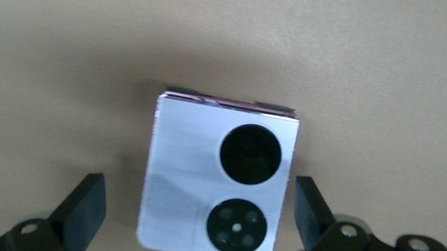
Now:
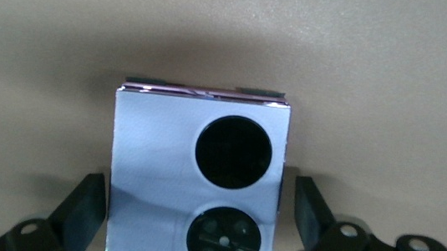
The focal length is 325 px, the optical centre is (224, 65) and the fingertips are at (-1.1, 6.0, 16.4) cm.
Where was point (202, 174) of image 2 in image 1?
[223, 170]
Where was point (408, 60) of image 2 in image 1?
[398, 89]
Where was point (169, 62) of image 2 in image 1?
[200, 76]
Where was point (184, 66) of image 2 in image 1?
[212, 80]
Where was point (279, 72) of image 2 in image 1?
[291, 91]
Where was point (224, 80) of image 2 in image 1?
[245, 94]
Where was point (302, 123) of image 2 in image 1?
[307, 135]
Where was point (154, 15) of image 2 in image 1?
[192, 37]
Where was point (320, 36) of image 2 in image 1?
[326, 64]
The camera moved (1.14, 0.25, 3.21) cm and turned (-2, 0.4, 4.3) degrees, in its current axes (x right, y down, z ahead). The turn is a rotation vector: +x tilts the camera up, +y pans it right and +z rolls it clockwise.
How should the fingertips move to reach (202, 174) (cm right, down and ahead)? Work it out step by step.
In image 1: (223, 170)
Lens distortion: small
With the camera's turn undone = (223, 170) rotated by (2, -0.4, -4.3) degrees = (228, 157)
Shift in x = 228 - 202 = 26 px
Pixels from centre = 228 - 224 = 4 px
Depth = (focal length * move right - pixels from centre * move ahead) / shift = (325 * 1.14 - 4 * 3.21) / 26 = (370.5 - 12.84) / 26 = 357.66 / 26 = 13.8 cm
Right of the camera = (x - centre x) * depth / focal length = (202 - 224) * 13.8 / 325 = -0.9 cm
Down from the camera = (y - centre y) * depth / focal length = (174 - 65) * 13.8 / 325 = 4.6 cm
From the fingertips = (right, down, depth) - fingertips = (-0.9, 4.6, 13.8) - (-1.1, 6.0, 16.4) = (0.2, -1.4, -2.6) cm
Would the fingertips close on that exact spot? maybe
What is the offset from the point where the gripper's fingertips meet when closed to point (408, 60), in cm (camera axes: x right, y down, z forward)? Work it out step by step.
In image 1: (398, 89)
Lens distortion: small
With the camera's turn undone = (398, 89) rotated by (2, -0.4, -4.3) degrees = (396, 65)
Shift in x = 396 - 408 = -12 px
Pixels from centre = 396 - 224 = 172 px
Depth = (focal length * move right - pixels from centre * move ahead) / shift = (325 * 1.14 - 172 * 3.21) / (-12) = (370.5 - 552.12) / (-12) = -181.62 / (-12) = 15.1 cm
Right of the camera = (x - centre x) * depth / focal length = (408 - 224) * 15.1 / 325 = 8.5 cm
Down from the camera = (y - centre y) * depth / focal length = (60 - 65) * 15.1 / 325 = -0.2 cm
From the fingertips = (right, down, depth) - fingertips = (8.5, -0.2, 15.1) - (-1.1, 6.0, 16.4) = (9.6, -6.2, -1.3) cm
Would the fingertips close on that exact spot? no
